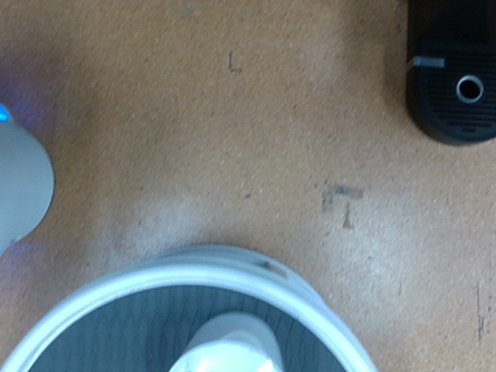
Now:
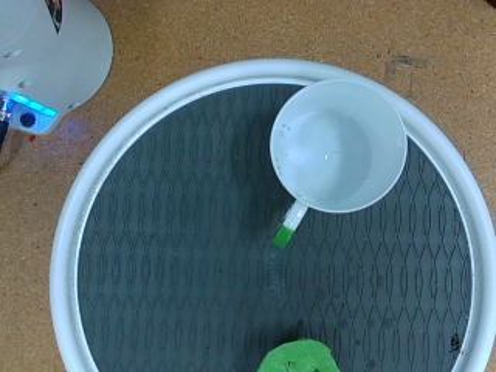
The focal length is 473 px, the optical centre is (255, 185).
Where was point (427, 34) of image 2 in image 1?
[362, 165]
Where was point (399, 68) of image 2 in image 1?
[335, 198]
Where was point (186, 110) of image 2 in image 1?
[100, 314]
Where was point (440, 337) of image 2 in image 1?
out of view
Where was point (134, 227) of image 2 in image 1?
out of view
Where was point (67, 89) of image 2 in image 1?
[5, 234]
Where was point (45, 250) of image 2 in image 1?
out of view
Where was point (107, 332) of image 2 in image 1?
out of view
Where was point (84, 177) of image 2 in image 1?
out of view
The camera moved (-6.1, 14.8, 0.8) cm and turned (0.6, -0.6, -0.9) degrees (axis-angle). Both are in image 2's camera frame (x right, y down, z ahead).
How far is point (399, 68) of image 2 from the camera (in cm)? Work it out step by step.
In image 1: (335, 198)
Lens distortion: small
Without the rotation = (335, 198) rotated by (-0.6, 0.6, 0.9) degrees = (340, 204)
Parallax in y = 204 - 68 = 136 px
Pixels from centre = 204 - 185 = 19 px
Depth = (focal length * move down - pixels from centre * move ahead) / parallax = (473 * 14.8 - 19 * 0.8) / 136 = (7000.4 - 15.2) / 136 = 6985.2 / 136 = 51.4 cm
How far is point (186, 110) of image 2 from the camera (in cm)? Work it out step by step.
In image 1: (100, 314)
Lens distortion: small
Without the rotation = (100, 314) rotated by (-0.6, 0.6, 0.9) degrees = (103, 316)
Parallax in y = 316 - 110 = 206 px
Pixels from centre = 316 - 185 = 131 px
Depth = (focal length * move down - pixels from centre * move ahead) / parallax = (473 * 14.8 - 131 * 0.8) / 206 = (7000.4 - 104.8) / 206 = 6895.6 / 206 = 33.5 cm
